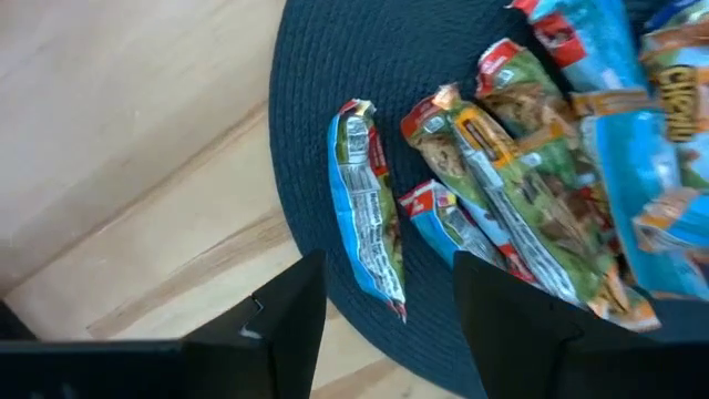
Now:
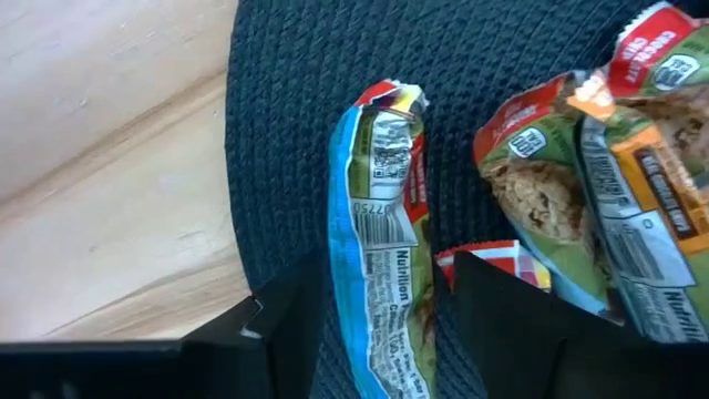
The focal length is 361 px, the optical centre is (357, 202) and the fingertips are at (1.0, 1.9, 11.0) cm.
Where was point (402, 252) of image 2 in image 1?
[372, 194]
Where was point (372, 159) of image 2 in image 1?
[348, 141]
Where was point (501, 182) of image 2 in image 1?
[420, 148]
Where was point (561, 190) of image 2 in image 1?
[453, 148]
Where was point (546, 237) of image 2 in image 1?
[450, 176]
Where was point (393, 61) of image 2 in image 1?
[359, 87]
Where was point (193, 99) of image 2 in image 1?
[251, 119]
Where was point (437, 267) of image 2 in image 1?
[399, 206]
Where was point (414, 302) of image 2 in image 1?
[384, 223]
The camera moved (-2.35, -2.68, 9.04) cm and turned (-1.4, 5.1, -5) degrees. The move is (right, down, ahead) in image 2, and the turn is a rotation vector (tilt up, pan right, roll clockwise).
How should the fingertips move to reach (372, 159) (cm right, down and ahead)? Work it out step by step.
In image 1: (348, 141)
Lens distortion: small
With the camera's turn undone = (348, 141) rotated by (1.4, -5.1, 5) degrees = (321, 130)
Parallax in x = 321 - 372 = -51 px
Pixels from centre = 321 - 357 = -36 px
Depth = (focal length * move right - pixels from centre * move ahead) / parallax = (361 * (-2.35) - (-36) * 9.04) / (-51) = (-848.35 - (-325.44)) / (-51) = -522.91 / (-51) = 10.3 cm
Right of the camera = (x - centre x) * depth / focal length = (372 - 357) * 10.3 / 361 = 0.4 cm
Down from the camera = (y - centre y) * depth / focal length = (159 - 202) * 10.3 / 361 = -1.2 cm
From the fingertips = (right, down, depth) - fingertips = (0.4, -1.2, 10.3) - (1.0, 1.9, 11.0) = (-0.6, -3.1, -0.7) cm
If I closed now, would that point be between the fingertips? no
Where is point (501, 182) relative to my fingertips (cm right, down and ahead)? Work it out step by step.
In image 1: (420, 148)
Lens distortion: small
With the camera's turn undone = (420, 148) rotated by (1.4, -5.1, 5) degrees = (392, 144)
Parallax in x = 392 - 501 = -109 px
Pixels from centre = 392 - 357 = 35 px
Depth = (focal length * move right - pixels from centre * move ahead) / parallax = (361 * (-2.35) - 35 * 9.04) / (-109) = (-848.35 - 316.4) / (-109) = -1164.75 / (-109) = 10.7 cm
Right of the camera = (x - centre x) * depth / focal length = (501 - 357) * 10.7 / 361 = 4.3 cm
Down from the camera = (y - centre y) * depth / focal length = (182 - 202) * 10.7 / 361 = -0.6 cm
From the fingertips = (right, down, depth) - fingertips = (4.3, -0.6, 10.7) - (1.0, 1.9, 11.0) = (3.3, -2.5, -0.3) cm
If I closed now, would that point be between the fingertips? no
